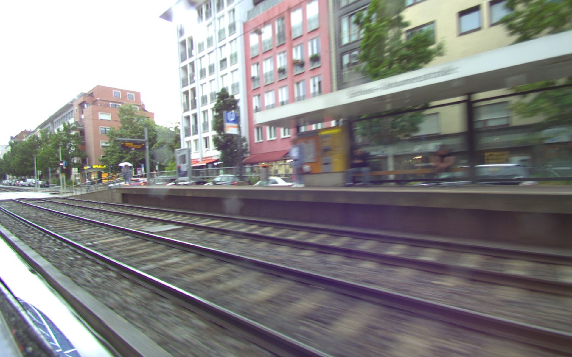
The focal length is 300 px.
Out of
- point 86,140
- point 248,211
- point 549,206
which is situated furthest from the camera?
point 86,140

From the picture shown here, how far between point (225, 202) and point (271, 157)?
12961 millimetres

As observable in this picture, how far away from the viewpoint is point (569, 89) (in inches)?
455

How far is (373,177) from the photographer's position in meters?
9.88

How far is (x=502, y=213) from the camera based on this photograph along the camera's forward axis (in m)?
6.33

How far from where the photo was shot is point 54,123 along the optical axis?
3068 inches

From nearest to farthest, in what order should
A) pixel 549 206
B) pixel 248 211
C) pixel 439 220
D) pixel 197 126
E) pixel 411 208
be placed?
pixel 549 206 < pixel 439 220 < pixel 411 208 < pixel 248 211 < pixel 197 126

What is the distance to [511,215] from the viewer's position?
6.24 metres

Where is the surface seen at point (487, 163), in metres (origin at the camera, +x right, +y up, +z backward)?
(5.44, 0.37, -7.84)

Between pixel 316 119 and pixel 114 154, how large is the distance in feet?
160

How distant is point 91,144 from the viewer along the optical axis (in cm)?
5874

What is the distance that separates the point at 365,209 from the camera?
8416 mm

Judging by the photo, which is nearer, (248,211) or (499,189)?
(499,189)

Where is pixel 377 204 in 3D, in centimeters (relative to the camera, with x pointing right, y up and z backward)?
(264, -73, -817)

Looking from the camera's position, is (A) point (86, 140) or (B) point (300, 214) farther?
(A) point (86, 140)

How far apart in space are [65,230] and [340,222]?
28.9 ft

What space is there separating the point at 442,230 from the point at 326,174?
14.7 ft

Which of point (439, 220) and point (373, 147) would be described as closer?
point (439, 220)

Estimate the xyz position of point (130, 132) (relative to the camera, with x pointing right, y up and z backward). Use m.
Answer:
(-25.82, 7.55, -50.80)

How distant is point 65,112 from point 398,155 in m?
79.0

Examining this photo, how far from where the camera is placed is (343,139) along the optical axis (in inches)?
407

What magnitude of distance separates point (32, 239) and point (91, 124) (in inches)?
2398

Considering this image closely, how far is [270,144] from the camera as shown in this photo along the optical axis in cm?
2711
